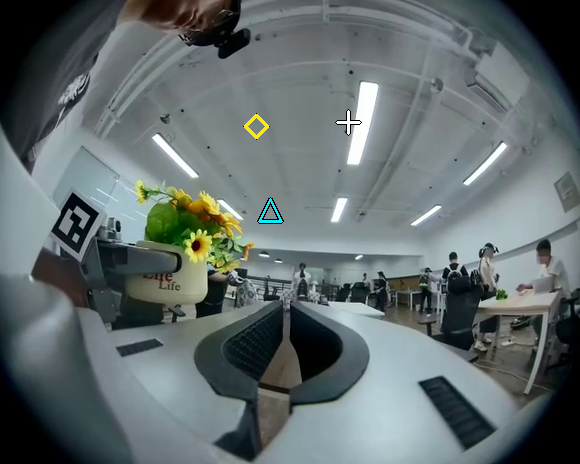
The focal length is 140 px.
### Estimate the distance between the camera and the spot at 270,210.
5.10 m or so.

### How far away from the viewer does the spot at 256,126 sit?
About 2.13 m.

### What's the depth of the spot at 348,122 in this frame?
The spot at 348,122 sits about 1.85 m away.

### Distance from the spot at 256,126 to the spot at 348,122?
The distance is about 1.64 m.

